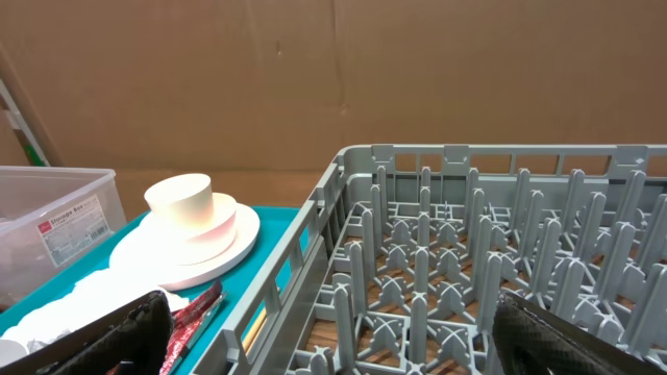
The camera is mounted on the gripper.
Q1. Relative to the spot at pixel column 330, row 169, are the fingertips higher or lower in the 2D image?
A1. lower

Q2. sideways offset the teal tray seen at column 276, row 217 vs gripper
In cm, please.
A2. 8.0 to the left

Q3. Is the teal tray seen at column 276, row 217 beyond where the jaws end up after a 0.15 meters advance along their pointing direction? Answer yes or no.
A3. yes

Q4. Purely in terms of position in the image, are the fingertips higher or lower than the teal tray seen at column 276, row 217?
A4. lower

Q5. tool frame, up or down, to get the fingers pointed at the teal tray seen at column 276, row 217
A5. down

